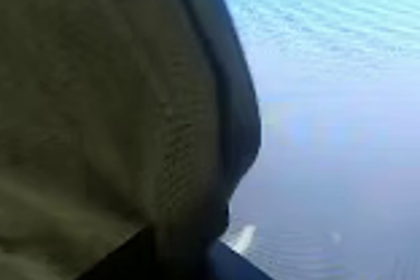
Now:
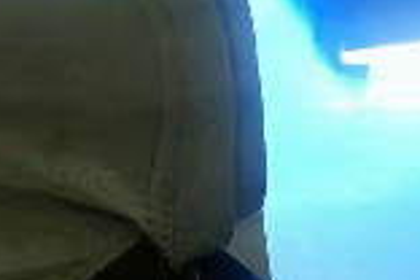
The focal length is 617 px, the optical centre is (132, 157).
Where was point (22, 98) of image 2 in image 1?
out of view
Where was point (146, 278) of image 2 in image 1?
on the gripper
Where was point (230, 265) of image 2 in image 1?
on the gripper
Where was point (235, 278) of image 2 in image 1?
on the gripper
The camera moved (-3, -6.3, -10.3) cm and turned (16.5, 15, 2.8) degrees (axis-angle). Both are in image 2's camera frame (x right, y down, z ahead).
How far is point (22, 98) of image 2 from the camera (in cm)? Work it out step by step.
Match in image 1: out of view, so can't triangulate
Depth ≈ 18.3 cm
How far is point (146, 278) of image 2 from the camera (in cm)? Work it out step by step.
Match in image 1: it moves with the camera, so can't triangulate
Depth ≈ 12.9 cm
